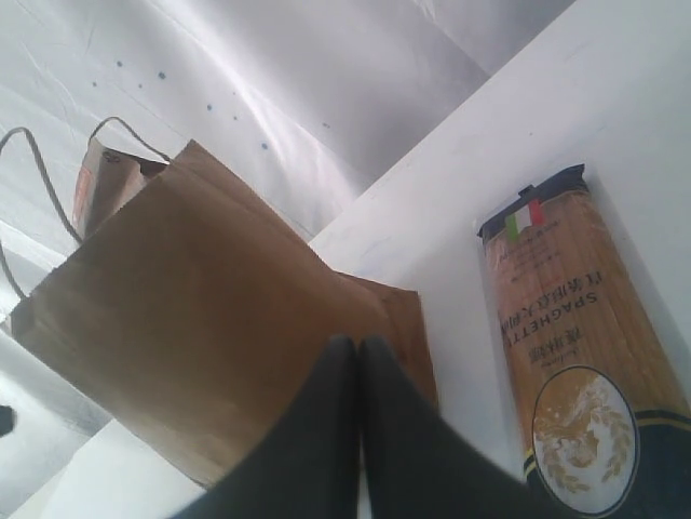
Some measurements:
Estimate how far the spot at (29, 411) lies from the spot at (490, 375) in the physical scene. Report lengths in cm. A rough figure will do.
135
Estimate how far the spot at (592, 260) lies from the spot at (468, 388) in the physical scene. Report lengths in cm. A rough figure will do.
13
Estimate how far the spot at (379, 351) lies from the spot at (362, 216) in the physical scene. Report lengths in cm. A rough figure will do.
69
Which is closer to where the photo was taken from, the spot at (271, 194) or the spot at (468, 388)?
spot at (468, 388)
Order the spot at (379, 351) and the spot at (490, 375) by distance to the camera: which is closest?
spot at (379, 351)
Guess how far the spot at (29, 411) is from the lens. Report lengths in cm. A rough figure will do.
134
